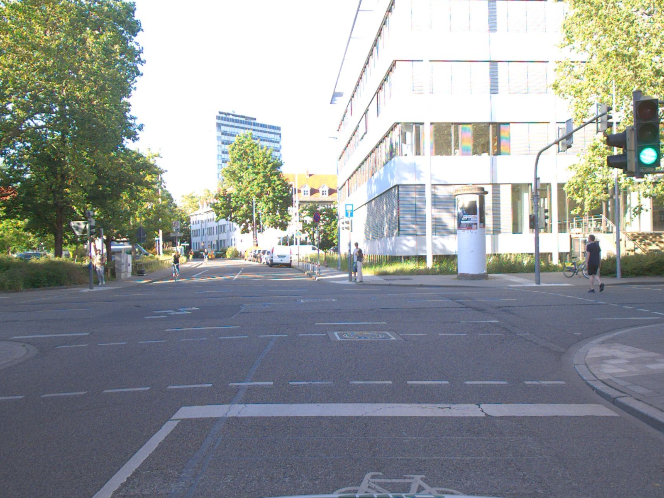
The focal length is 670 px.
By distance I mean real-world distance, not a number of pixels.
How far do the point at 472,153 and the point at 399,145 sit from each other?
472 cm

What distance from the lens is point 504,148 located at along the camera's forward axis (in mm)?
42666

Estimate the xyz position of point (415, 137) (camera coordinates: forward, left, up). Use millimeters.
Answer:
(46999, -5898, 7525)

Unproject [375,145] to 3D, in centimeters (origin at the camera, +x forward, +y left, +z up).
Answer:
(5163, -337, 758)

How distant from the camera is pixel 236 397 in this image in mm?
7134

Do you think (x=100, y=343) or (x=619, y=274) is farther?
(x=619, y=274)

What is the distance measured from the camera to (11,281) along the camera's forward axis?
2972 centimetres

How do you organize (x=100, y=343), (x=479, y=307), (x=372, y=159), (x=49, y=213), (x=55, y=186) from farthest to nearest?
(x=372, y=159), (x=49, y=213), (x=55, y=186), (x=479, y=307), (x=100, y=343)

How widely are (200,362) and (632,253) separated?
27079 mm

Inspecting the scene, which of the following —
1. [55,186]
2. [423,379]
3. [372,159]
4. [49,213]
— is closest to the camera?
[423,379]

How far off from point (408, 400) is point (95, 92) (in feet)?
79.9

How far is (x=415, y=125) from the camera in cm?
4699

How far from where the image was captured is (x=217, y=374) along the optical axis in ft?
27.8

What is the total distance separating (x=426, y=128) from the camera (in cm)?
3820

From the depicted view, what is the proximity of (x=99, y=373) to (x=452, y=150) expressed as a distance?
133 ft

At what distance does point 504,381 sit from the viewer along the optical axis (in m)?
7.90

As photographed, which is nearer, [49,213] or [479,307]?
[479,307]

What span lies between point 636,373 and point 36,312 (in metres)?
16.3

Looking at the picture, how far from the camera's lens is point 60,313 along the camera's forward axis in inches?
722

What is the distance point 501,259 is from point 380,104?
18868mm

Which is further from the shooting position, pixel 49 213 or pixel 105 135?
pixel 49 213

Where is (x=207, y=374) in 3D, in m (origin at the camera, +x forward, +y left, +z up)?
(8.48, 1.56, -1.51)

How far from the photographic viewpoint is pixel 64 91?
95.5 ft
